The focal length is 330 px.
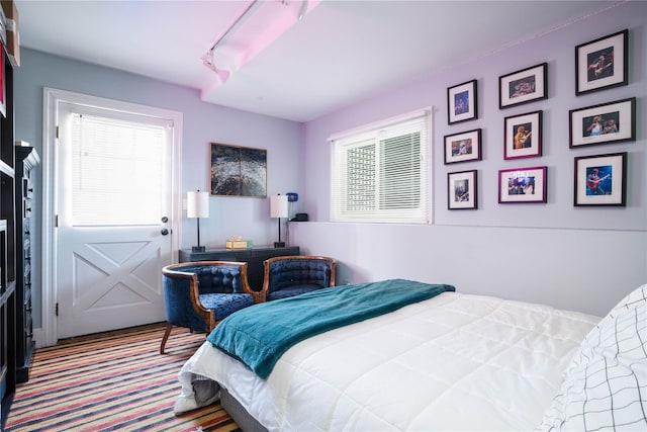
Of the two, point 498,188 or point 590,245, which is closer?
point 590,245

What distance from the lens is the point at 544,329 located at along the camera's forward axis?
1538mm

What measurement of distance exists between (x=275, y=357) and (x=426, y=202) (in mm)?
2363

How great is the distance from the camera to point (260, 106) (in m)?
4.01

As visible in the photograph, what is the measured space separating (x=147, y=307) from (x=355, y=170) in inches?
109

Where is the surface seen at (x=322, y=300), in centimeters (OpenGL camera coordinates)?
(0, -51, -198)

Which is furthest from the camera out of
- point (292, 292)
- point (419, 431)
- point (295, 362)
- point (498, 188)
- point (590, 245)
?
point (292, 292)

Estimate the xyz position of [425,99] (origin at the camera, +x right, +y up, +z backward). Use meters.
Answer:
(0.99, 1.13, -3.23)

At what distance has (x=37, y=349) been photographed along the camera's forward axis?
9.55 ft

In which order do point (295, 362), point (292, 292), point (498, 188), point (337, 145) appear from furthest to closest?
point (337, 145) > point (292, 292) > point (498, 188) > point (295, 362)

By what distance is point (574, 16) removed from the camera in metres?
2.25

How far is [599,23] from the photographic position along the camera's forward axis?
219 centimetres

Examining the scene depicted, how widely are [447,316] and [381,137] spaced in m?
2.43

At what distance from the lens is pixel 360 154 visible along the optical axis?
3984mm

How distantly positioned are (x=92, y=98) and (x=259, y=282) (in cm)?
247

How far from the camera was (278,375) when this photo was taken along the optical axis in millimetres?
1293

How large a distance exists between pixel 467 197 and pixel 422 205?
1.65ft

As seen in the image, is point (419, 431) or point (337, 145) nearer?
point (419, 431)

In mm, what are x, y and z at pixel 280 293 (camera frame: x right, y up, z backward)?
(-423, -767, -3277)

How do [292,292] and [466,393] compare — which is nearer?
[466,393]

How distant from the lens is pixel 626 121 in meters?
2.08

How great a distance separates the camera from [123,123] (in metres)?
3.43

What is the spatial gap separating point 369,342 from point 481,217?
6.30 feet
